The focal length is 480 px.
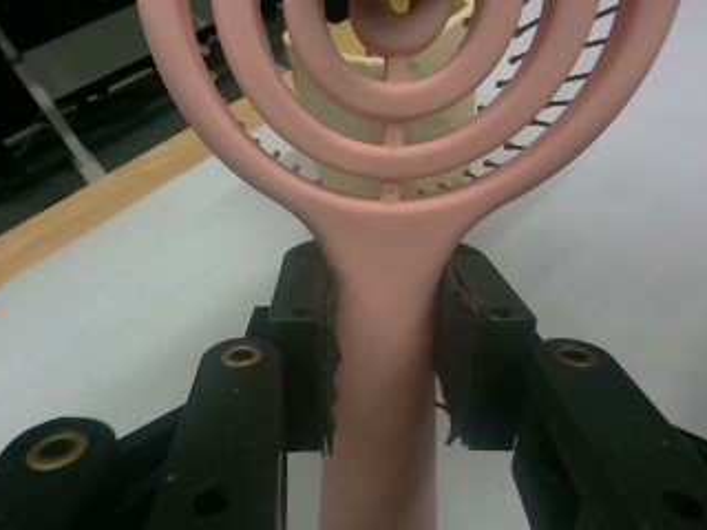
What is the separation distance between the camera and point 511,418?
0.077 metres

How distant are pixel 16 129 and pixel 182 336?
5.268 ft

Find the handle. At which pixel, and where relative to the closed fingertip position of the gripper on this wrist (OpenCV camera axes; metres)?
(385, 365), offset (0.001, 0.012, -0.022)

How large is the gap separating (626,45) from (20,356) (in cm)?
33.1

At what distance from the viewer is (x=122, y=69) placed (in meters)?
1.579

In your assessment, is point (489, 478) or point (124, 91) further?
point (124, 91)

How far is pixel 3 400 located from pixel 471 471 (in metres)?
0.254

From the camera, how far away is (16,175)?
56.44 inches

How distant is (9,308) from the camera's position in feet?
1.015

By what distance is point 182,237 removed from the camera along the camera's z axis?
33.0 centimetres

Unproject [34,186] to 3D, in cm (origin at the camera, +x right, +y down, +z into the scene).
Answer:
(-107.6, -26.4, 156.9)

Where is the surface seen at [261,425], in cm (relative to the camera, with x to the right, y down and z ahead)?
(-1.1, 2.0, 5.8)

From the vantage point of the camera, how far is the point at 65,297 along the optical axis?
1.012 ft

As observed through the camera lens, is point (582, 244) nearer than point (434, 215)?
No

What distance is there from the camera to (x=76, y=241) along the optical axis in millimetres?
346

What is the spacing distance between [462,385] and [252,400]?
0.035 m

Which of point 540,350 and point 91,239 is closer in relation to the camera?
point 540,350

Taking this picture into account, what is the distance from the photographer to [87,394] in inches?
10.06
